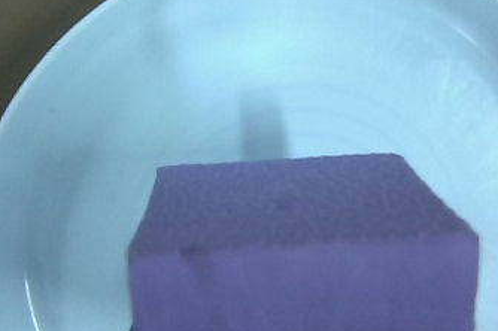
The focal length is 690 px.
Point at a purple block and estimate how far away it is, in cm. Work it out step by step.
Pixel: (304, 287)
Edge pixels: (131, 299), (473, 299)
Apparent size = 473 − 131 = 342 px
Physical size ≈ 5.8 cm
Depth = focal length × physical size / apparent size = 690 × 5.8 / 342 = 11.7 cm
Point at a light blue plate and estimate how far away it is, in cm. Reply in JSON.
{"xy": [282, 45], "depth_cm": 21.2}
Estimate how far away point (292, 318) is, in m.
0.117
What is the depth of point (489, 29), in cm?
21.0
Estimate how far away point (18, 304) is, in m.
0.211
